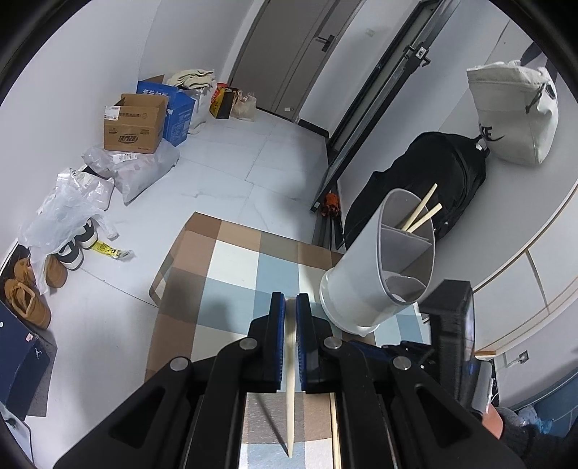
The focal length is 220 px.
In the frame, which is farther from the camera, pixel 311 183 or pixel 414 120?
pixel 311 183

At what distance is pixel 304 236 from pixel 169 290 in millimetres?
833

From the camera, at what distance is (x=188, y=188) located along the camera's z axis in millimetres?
891

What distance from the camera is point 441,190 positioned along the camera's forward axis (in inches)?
14.36

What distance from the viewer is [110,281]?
1.671 ft

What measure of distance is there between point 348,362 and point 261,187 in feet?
3.661

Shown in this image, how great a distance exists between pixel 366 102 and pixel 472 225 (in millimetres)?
1580

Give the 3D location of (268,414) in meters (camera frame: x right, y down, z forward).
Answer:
(-0.020, 0.172, 0.178)

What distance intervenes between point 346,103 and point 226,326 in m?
2.305

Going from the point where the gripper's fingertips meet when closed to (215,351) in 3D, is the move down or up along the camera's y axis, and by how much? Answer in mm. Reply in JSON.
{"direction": "down", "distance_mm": 73}

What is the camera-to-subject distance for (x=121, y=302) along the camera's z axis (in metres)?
0.496

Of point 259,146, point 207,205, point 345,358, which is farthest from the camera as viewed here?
point 259,146

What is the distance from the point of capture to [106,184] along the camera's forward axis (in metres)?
0.638

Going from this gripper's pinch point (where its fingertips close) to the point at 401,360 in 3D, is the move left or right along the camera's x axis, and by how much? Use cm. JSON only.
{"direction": "right", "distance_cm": 4.1}

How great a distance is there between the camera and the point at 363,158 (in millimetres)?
1111

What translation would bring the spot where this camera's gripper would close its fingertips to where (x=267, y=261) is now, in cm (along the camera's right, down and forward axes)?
(-2.9, -1.3, 17.7)

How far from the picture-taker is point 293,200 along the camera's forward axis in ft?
3.808

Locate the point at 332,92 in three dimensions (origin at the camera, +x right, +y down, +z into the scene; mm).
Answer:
(434, -1510, 1773)

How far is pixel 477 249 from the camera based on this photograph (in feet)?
1.174

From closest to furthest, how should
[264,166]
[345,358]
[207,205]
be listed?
1. [345,358]
2. [207,205]
3. [264,166]

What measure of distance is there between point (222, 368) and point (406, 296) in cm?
24.1

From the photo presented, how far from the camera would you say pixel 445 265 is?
17.31 inches

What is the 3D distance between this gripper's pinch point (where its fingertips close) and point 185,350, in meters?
0.136

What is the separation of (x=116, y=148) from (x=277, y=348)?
1.022 metres

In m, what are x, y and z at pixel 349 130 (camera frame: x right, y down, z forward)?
(0.528, -0.991, 1.675)

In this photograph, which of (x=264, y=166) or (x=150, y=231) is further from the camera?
(x=264, y=166)

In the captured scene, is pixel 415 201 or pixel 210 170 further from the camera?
pixel 210 170
